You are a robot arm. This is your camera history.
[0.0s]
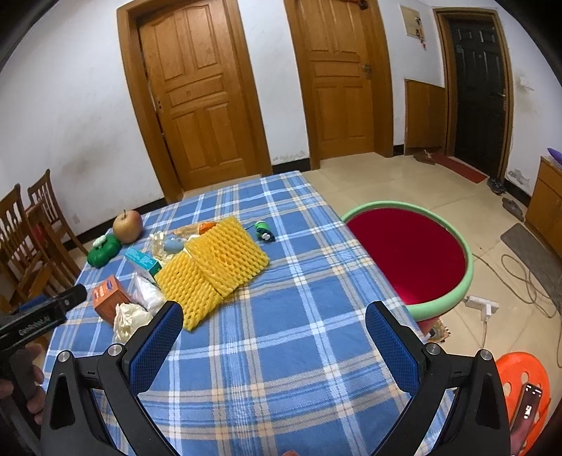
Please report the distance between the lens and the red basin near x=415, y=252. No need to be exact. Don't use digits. Thirty-eight centimetres.
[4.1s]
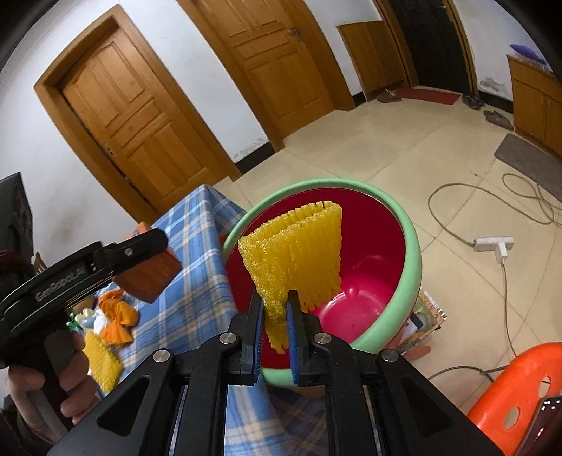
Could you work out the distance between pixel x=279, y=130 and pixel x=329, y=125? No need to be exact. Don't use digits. Forty-eight centimetres.
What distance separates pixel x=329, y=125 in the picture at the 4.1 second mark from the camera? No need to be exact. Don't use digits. One hundred seventy-two centimetres.
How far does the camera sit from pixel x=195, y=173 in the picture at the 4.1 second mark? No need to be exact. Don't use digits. One hundred eighty-four centimetres.
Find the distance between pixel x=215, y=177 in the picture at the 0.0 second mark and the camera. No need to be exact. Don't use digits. One hundred ninety-nine centimetres.
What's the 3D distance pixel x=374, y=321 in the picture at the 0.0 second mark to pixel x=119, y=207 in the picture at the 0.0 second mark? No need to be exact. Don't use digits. Two hundred twenty centimetres.
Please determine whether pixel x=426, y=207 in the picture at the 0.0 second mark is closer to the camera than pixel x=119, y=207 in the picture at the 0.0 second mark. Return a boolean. True
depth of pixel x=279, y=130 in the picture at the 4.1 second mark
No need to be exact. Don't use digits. One hundred eighty-eight centimetres.
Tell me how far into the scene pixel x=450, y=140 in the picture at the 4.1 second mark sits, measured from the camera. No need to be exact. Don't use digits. Ninety-two centimetres.
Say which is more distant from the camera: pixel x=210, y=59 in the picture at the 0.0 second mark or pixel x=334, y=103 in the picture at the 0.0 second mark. Pixel x=334, y=103 in the picture at the 0.0 second mark.
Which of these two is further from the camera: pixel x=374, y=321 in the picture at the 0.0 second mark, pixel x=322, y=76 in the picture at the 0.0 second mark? Pixel x=322, y=76 in the picture at the 0.0 second mark.
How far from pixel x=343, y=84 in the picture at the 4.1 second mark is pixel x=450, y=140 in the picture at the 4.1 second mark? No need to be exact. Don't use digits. One hundred sixteen centimetres.
